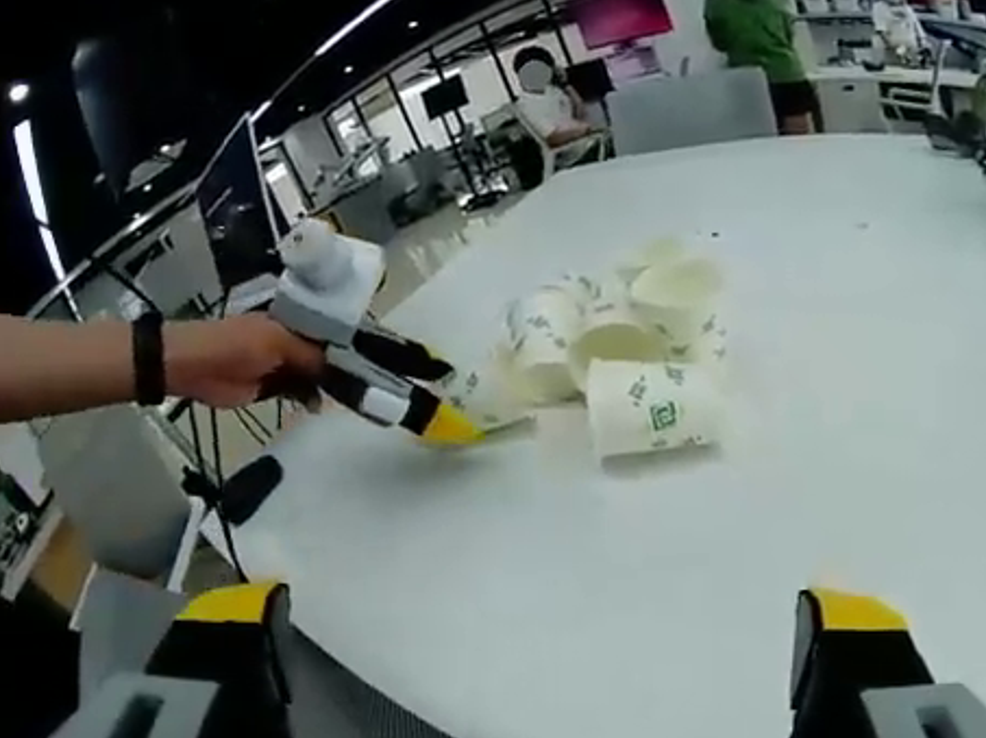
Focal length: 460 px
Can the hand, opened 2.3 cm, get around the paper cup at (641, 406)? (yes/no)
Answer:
No
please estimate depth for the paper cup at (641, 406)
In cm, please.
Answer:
About 28.1 cm
